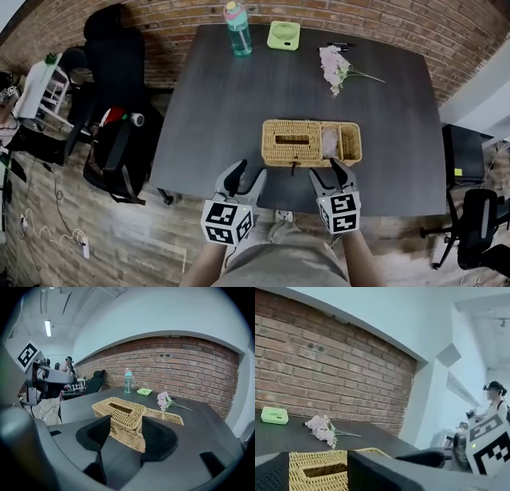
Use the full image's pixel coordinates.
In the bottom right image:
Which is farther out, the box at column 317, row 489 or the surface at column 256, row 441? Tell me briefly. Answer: The surface at column 256, row 441, by depth.
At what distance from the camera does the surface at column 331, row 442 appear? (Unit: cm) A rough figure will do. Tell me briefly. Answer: 51 cm.
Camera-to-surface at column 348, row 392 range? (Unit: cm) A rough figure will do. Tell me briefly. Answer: Approximately 95 cm.
